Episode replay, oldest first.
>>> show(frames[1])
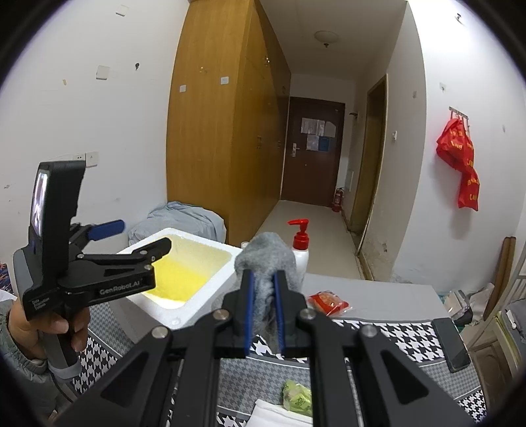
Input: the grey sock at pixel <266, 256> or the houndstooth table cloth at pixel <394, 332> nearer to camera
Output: The grey sock
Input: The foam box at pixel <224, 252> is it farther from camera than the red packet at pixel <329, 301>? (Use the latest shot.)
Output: No
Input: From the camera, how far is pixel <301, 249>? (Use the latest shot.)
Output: About 35.1 cm
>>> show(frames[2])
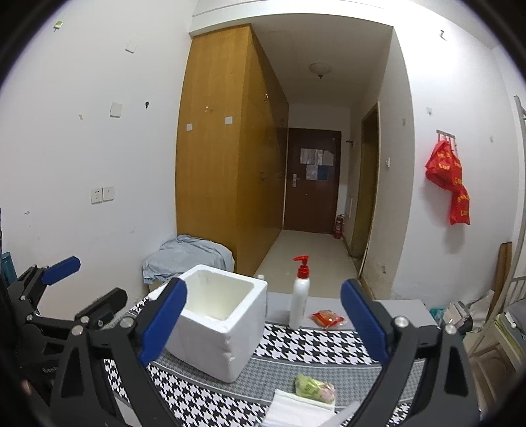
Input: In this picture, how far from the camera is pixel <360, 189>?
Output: About 258.0 cm
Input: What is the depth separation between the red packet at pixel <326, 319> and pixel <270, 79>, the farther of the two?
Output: About 155.1 cm
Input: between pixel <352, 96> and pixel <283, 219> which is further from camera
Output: Pixel <283, 219>
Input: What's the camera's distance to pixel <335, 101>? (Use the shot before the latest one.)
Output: About 307.3 cm
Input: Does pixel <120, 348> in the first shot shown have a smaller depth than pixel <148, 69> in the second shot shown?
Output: Yes
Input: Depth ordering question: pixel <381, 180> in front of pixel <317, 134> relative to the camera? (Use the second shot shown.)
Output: Yes
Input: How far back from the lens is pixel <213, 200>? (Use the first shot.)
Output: About 149.8 cm
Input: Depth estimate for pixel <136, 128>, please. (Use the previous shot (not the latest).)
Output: About 106.2 cm
